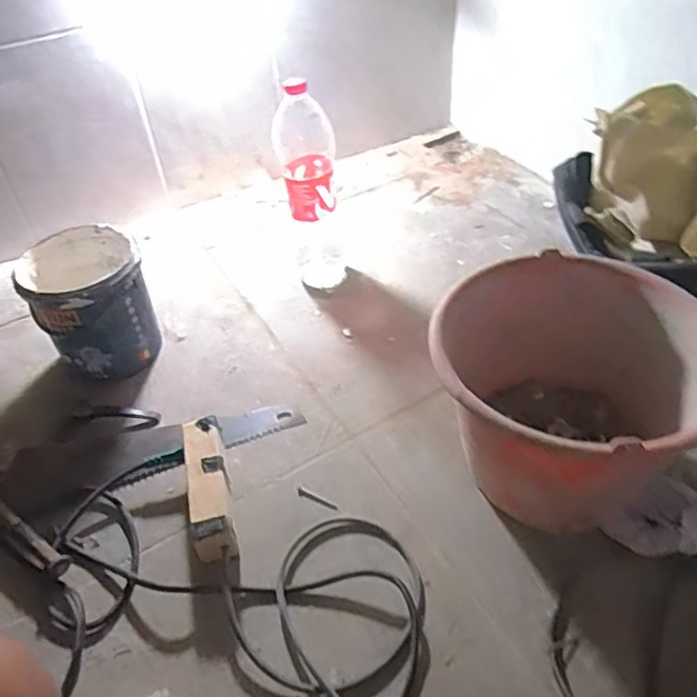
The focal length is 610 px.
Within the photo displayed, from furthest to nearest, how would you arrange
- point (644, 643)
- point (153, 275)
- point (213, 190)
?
point (213, 190), point (153, 275), point (644, 643)

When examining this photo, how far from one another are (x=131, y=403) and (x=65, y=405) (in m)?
0.086

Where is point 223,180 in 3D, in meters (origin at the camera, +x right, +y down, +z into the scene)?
(-0.256, -0.346, 1.233)

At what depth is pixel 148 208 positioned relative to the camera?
1155 mm

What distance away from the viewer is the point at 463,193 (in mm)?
1182

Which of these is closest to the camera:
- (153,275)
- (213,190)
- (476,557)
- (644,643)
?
(644,643)

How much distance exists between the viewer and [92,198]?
1.116m

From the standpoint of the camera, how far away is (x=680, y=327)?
63.4 cm

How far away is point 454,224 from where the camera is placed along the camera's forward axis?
43.68 inches

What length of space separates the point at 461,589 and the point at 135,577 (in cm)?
33.9

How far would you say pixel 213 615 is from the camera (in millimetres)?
622

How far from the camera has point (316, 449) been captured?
77.2 cm

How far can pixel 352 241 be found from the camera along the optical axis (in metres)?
1.053

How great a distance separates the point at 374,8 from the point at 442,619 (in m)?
1.086

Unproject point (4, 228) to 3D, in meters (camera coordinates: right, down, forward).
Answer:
(-0.641, -0.224, 1.120)

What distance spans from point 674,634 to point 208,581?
45.2 centimetres

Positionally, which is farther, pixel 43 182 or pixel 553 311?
pixel 43 182

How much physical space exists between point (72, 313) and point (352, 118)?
0.818 metres

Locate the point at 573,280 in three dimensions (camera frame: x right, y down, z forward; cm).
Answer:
(25.7, -7.9, 69.6)

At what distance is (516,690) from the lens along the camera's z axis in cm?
56.3

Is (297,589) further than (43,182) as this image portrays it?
No

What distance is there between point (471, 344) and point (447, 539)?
0.229 metres
